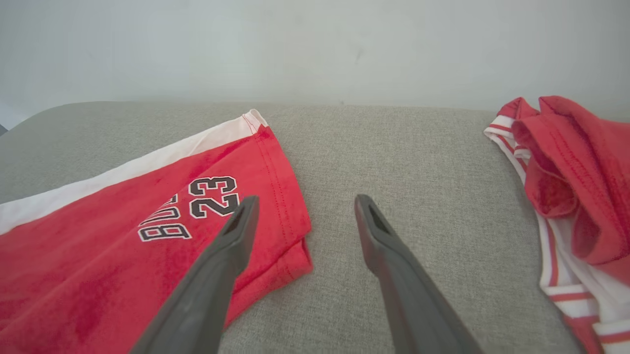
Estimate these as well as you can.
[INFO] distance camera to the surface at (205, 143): 0.24 m
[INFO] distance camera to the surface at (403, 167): 0.19 m
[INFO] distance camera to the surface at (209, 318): 0.06 m
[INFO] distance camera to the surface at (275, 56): 0.36 m
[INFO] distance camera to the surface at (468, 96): 0.34 m
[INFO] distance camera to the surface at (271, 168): 0.19 m
